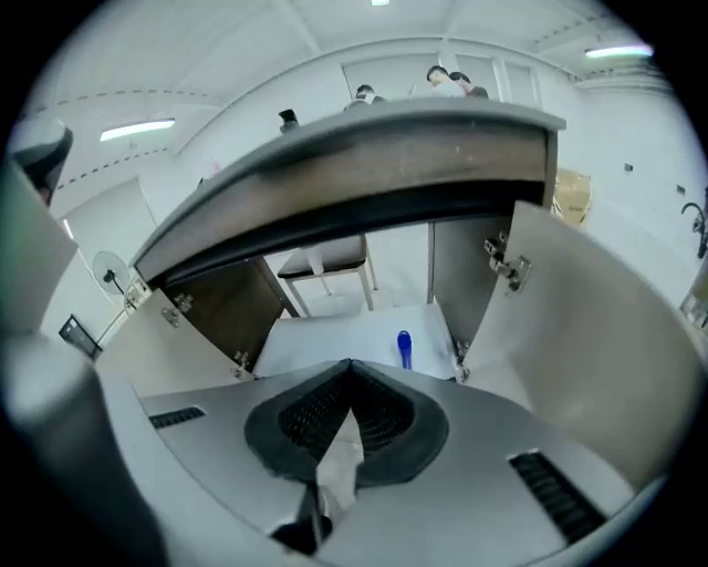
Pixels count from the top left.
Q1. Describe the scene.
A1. A gripper's wide-angle camera looks into a low cabinet with both doors open and a blue object on its white base. Through the open back a stool is visible. Beyond the countertop are a few people in a bright, white-walled room with ceiling lights.

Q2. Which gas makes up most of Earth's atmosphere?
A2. Nitrogen

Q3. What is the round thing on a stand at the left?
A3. An electric fan.

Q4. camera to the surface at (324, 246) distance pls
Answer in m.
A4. 0.780 m

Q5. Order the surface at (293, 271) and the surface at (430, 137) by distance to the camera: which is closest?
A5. the surface at (430, 137)

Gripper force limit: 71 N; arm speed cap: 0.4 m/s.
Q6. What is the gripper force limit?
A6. 71 N

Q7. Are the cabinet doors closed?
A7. No, the cabinet doors are open.

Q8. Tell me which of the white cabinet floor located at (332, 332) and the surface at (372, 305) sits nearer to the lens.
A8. the white cabinet floor located at (332, 332)

